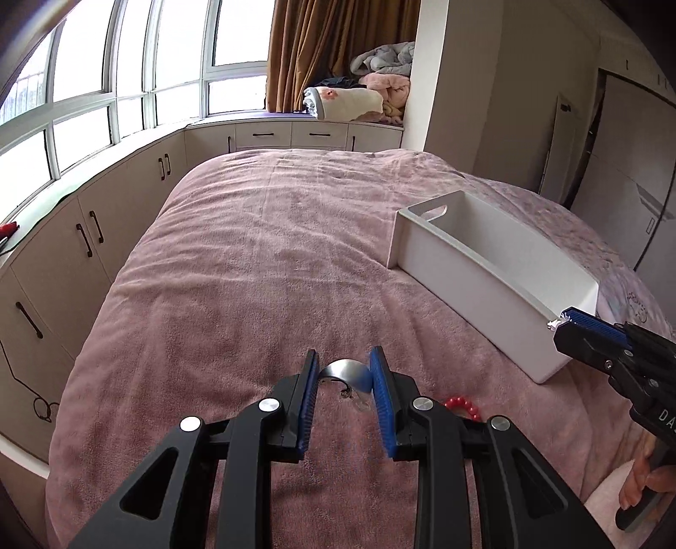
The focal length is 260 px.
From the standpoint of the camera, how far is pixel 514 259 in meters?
0.358

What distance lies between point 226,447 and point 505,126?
200.9cm

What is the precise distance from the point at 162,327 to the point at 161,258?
139 mm

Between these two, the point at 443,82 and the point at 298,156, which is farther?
the point at 443,82

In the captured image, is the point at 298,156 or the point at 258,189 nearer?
the point at 258,189

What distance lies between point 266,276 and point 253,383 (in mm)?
144

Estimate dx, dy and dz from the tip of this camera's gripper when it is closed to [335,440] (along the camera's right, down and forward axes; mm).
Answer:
(-4, 94, 69)

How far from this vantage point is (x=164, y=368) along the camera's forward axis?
0.689 feet

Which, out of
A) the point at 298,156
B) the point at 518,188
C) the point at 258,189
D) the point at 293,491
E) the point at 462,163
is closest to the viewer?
the point at 293,491

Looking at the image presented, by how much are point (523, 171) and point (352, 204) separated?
185.4 centimetres

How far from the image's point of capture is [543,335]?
216 millimetres

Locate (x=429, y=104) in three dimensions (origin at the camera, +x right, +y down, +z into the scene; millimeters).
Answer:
(489, -1033, 1094)

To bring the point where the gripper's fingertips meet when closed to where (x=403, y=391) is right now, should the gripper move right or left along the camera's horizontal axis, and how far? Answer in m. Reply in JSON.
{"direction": "right", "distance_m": 0.024}

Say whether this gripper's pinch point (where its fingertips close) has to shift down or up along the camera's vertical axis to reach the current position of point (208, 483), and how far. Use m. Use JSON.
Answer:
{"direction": "down", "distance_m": 0.023}

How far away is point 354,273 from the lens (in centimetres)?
35.3

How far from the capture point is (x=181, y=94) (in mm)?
1393

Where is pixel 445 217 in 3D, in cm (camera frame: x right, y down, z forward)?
(17.6, -12.5, 40.2)

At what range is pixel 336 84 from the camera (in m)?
1.242

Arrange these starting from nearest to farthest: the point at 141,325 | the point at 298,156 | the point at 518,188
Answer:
the point at 141,325 → the point at 298,156 → the point at 518,188

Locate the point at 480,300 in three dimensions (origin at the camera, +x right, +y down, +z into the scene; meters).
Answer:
(0.168, 0.010, 0.282)

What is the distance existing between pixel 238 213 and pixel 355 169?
35.5 centimetres

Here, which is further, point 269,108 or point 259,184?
point 269,108

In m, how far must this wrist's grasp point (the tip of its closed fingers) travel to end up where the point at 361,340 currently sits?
0.147

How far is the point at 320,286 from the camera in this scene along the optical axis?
32.3cm

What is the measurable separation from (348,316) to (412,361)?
0.088 meters

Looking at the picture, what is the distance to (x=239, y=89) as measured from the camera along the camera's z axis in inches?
59.82

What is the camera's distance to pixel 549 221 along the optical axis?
0.701 meters
